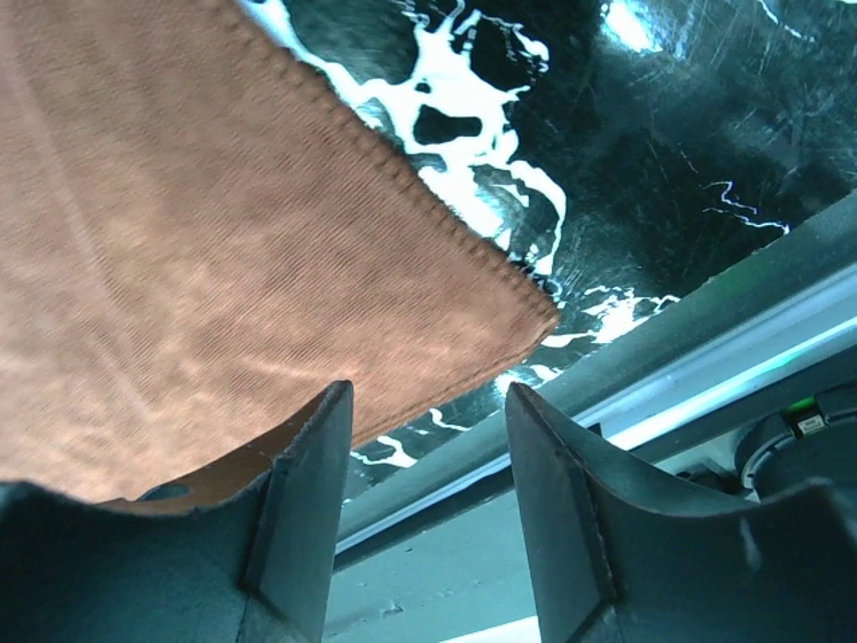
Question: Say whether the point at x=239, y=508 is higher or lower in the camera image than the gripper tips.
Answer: Lower.

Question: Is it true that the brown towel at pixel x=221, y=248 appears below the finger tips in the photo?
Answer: No.

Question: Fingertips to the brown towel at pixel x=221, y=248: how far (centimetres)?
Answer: Roughly 8.0 cm.

